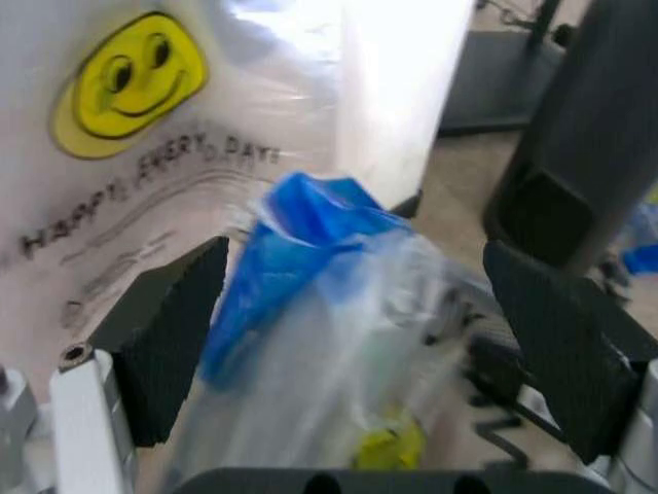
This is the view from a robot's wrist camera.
Between the surface at (265, 131) and the surface at (469, 86), what's closest to the camera?
the surface at (265, 131)
So how far is the surface at (162, 60) from the surface at (498, 200)?
27.5 inches
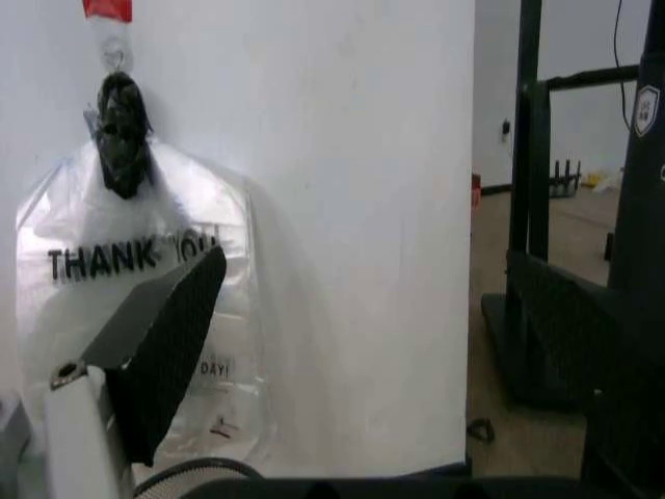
Between the surface at (513, 314) and the surface at (120, 284), what's closest to the camera?
the surface at (120, 284)
So how far is the surface at (333, 458) from the surface at (513, 314)?
27.2 inches
